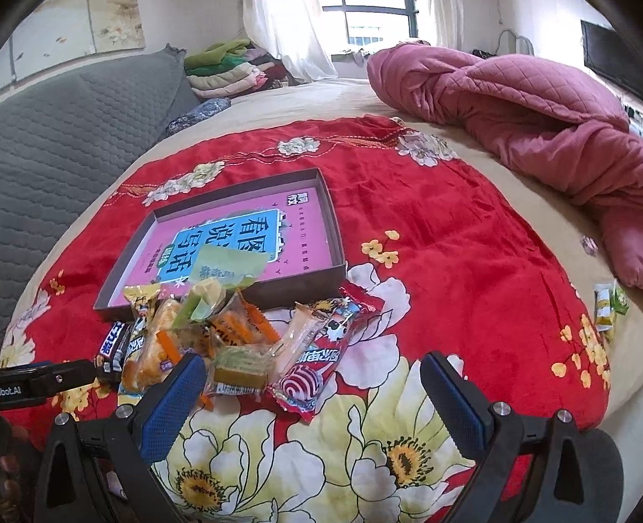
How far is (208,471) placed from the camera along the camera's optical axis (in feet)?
0.411

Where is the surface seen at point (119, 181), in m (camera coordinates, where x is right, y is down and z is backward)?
(-0.707, -0.299, -0.683)

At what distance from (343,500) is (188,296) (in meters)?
0.192

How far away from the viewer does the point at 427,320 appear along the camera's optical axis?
196mm

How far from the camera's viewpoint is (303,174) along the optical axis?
0.389 m

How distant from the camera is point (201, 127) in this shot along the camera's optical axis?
37.02 inches

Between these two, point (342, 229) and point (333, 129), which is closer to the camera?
point (342, 229)

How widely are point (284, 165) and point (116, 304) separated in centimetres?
36.7

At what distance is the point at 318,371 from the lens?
0.167 metres

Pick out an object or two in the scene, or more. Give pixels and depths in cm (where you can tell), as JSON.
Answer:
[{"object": "red lollipop pack", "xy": [318, 356], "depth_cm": 17.1}, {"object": "grey padded headboard", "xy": [63, 131]}, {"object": "green cake", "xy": [241, 368], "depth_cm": 15.6}, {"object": "crumpled pink quilt", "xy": [530, 105]}]

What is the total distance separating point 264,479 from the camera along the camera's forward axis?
124mm

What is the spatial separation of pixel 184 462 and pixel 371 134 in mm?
606

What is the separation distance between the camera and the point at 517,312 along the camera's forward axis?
19.1 centimetres

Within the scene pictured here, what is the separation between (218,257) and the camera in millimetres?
233

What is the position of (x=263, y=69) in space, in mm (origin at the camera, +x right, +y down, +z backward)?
(-465, -1626, -1718)

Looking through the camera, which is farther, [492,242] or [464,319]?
[492,242]

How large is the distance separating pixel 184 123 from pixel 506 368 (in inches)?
57.30

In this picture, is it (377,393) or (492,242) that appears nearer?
(377,393)
